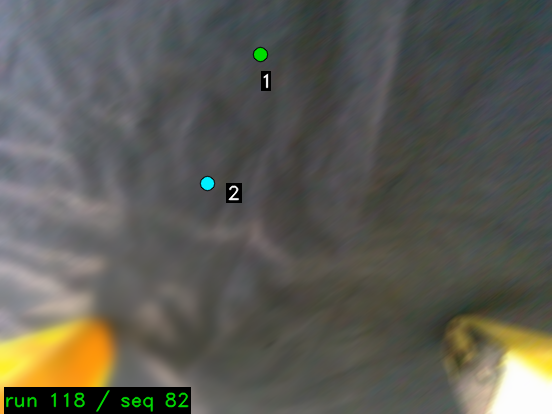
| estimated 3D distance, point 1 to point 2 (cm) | 2.7 |
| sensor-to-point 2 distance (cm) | 7.2 |
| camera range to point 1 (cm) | 6.2 |
